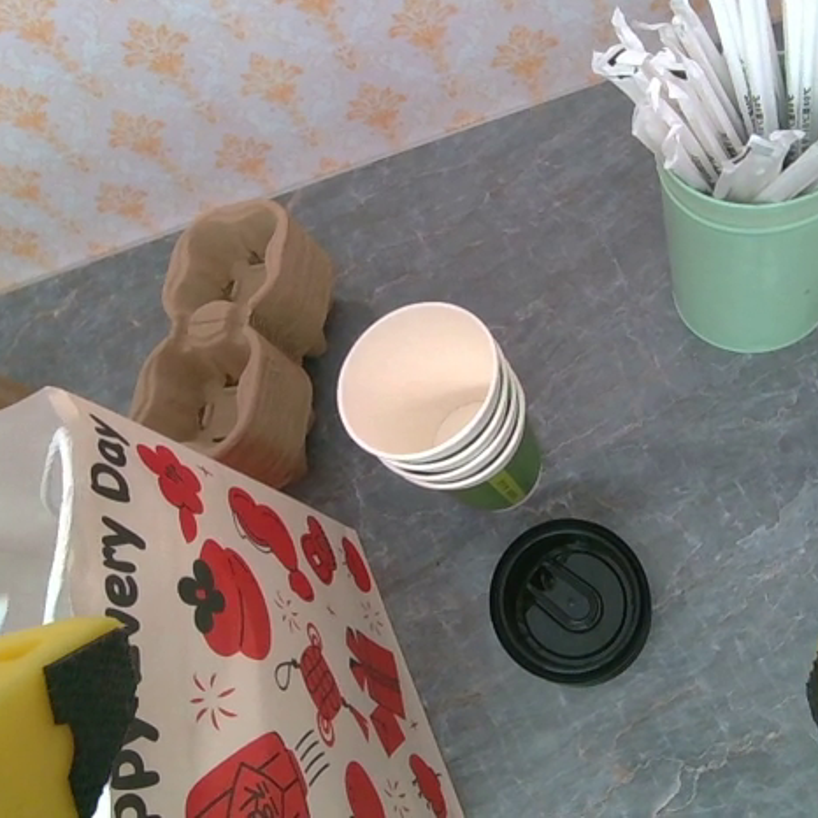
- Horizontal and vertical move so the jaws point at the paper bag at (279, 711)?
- Left 81 millimetres, down 177 millimetres.
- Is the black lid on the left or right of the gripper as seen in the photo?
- Right.
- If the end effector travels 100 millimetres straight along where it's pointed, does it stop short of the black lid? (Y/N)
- Y.
